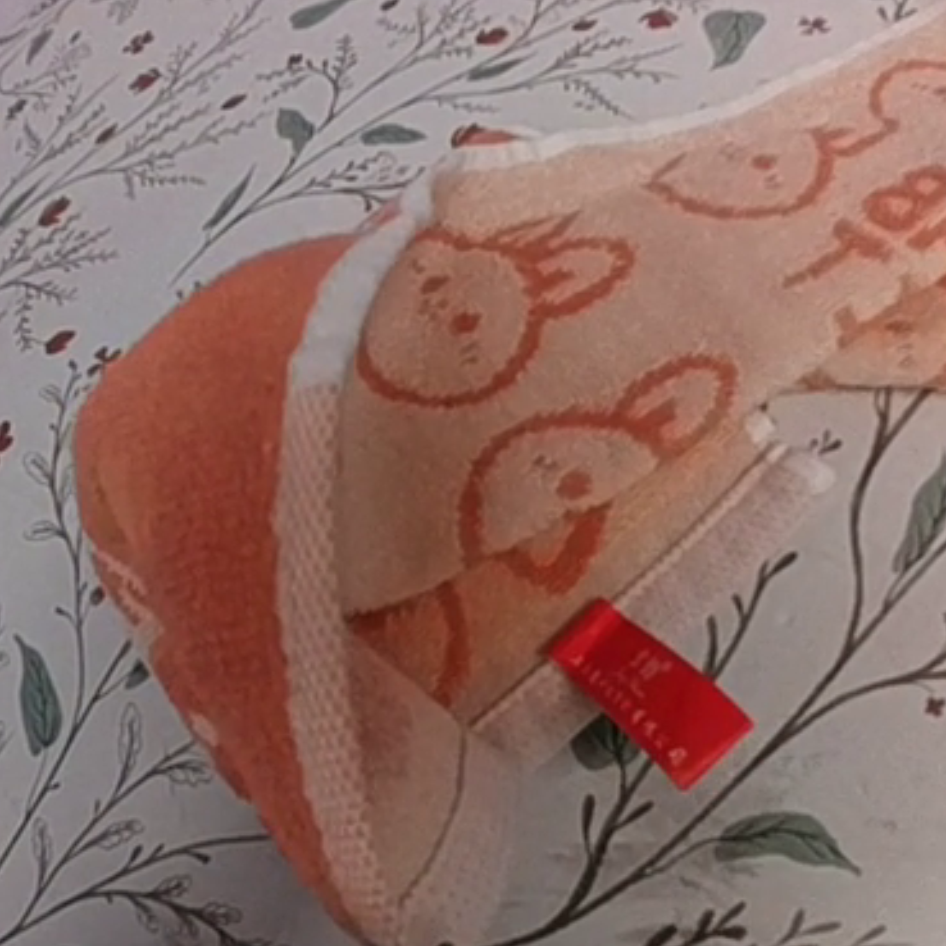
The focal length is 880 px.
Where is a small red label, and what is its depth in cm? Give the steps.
Position in the image: (652, 693)
Endpoints: (616, 724), (681, 658)
Span in the image = √((681 - 616)² + (724 - 658)²) = 93 px
Physical span ≈ 1.6 cm
Depth = focal length × physical span / span in the image = 880 × 1.6 / 93 = 15.1 cm
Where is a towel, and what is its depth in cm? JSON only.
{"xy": [447, 424], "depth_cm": 17.8}
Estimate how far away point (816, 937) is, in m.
0.133
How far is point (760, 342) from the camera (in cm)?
15.9
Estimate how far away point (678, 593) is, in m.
0.162
